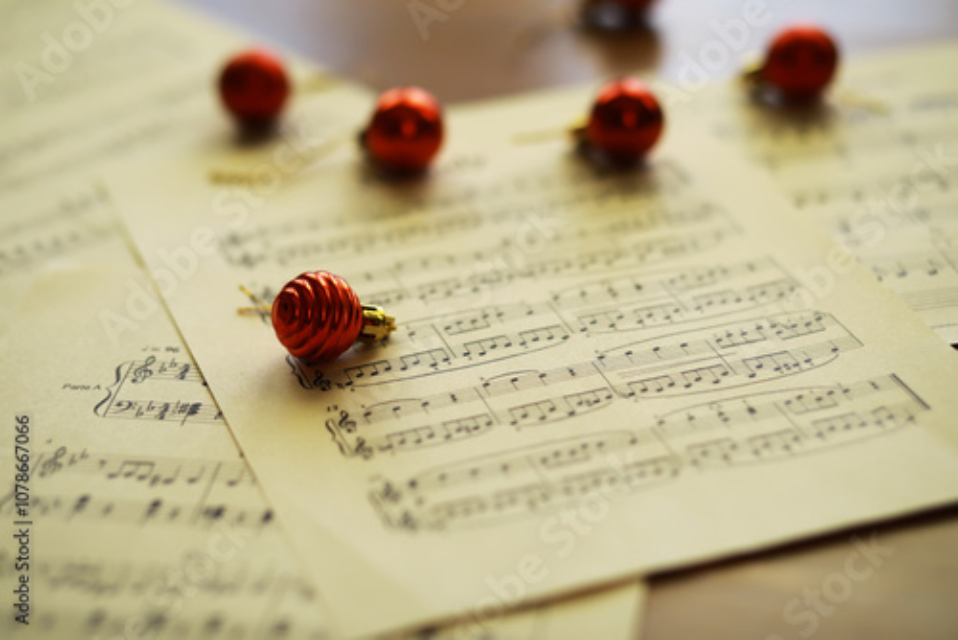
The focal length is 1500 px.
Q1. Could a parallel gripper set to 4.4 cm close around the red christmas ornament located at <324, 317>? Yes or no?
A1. yes

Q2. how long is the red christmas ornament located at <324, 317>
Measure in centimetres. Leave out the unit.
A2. 4.0

